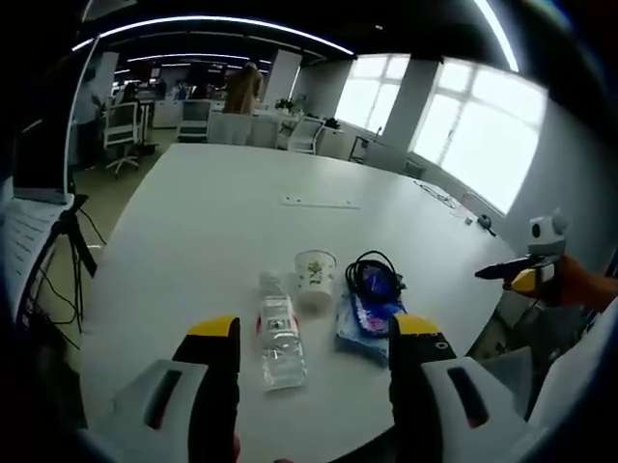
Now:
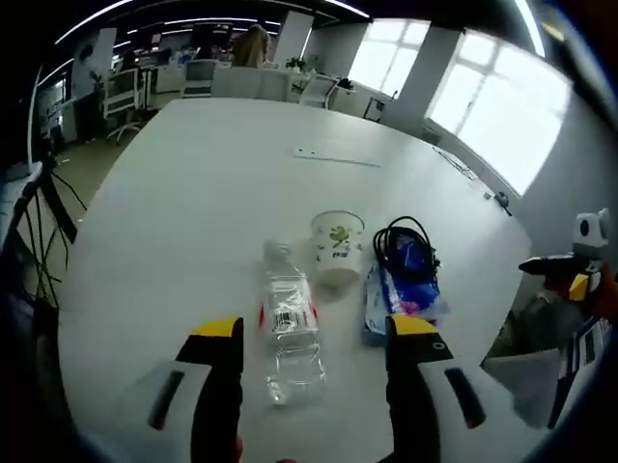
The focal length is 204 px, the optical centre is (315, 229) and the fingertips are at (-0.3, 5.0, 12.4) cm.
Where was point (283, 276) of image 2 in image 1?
[274, 296]
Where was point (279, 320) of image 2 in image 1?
[272, 326]
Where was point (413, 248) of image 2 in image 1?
[379, 276]
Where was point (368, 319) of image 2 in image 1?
[339, 331]
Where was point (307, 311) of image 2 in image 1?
[292, 323]
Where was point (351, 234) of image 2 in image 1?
[323, 267]
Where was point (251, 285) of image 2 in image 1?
[247, 304]
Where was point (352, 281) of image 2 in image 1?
[326, 302]
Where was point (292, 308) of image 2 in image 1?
[280, 317]
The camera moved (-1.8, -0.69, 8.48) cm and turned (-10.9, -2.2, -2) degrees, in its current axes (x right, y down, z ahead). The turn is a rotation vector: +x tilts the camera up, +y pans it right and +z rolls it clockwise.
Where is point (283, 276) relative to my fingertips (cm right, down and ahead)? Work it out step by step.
Same point in image 1: (274, 296)
Lens distortion: too large to triangulate
Depth: about 18.6 cm
Right of the camera = (x - centre x) * depth / focal length = (283 - 315) * 18.6 / 204 = -2.9 cm
Down from the camera = (y - centre y) * depth / focal length = (276 - 229) * 18.6 / 204 = 4.3 cm
Offset = (right, down, depth) - fingertips = (-2.9, 4.3, 18.6) - (-0.3, 5.0, 12.4) = (-2.6, -0.7, 6.2) cm
Between the fingers? no
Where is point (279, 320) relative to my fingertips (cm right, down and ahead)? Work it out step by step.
Same point in image 1: (272, 326)
Lens distortion: too large to triangulate
Depth: about 15.2 cm
Right of the camera: about -2.9 cm
Down from the camera: about 7.4 cm
Offset = (right, down, depth) - fingertips = (-2.9, 7.4, 15.2) - (-0.3, 5.0, 12.4) = (-2.6, 2.4, 2.8) cm
Between the fingers? no
